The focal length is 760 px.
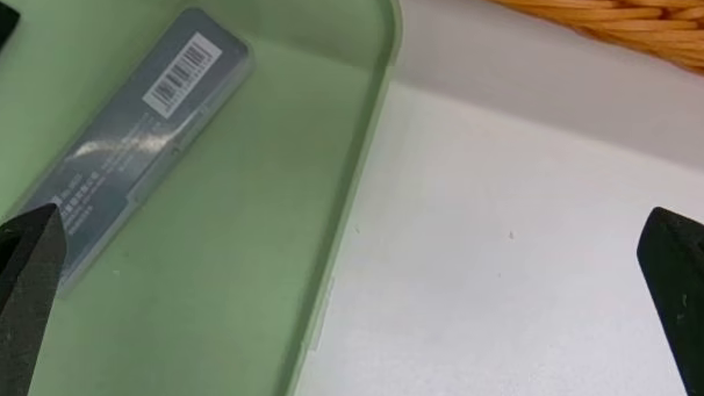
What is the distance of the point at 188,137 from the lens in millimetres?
297

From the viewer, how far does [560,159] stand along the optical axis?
1.058 ft

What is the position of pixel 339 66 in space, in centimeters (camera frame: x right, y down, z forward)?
(-0.6, -5.4, 31.9)

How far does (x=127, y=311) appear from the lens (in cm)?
29.6

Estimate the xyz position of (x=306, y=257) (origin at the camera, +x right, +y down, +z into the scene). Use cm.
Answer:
(-1.9, 2.4, 30.6)

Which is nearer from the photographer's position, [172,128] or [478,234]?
[172,128]

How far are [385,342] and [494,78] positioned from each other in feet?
0.389

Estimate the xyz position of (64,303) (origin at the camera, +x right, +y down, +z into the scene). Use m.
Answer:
(-0.117, 0.043, 0.294)

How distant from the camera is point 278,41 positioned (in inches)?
12.54

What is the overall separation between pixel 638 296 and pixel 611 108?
0.079m

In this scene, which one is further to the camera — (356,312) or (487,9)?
(487,9)

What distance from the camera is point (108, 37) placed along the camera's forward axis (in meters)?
0.312

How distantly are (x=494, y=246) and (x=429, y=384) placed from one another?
6.2 cm

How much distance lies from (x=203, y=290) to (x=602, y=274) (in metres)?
0.163

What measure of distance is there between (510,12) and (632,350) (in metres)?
0.148

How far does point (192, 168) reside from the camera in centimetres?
30.7

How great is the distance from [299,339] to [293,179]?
6.5 cm

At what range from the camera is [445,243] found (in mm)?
313

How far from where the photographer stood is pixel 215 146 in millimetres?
309

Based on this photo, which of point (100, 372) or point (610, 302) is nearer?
point (100, 372)

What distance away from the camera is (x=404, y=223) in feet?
1.025
